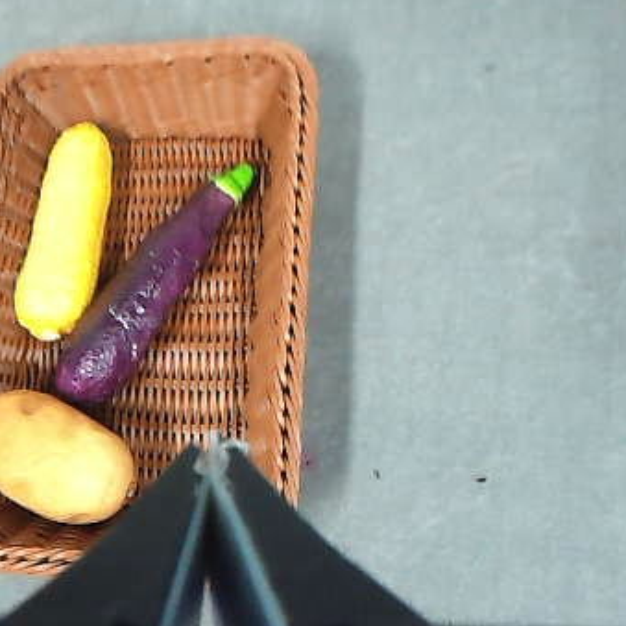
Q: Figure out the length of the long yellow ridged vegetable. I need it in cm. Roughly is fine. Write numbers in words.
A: thirteen centimetres
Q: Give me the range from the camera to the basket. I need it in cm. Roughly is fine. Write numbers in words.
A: forty-three centimetres
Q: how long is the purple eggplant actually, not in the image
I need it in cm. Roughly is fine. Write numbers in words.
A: fifteen centimetres
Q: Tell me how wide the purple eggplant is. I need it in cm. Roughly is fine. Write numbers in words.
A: three centimetres
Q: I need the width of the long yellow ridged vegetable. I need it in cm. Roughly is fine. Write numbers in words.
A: four centimetres
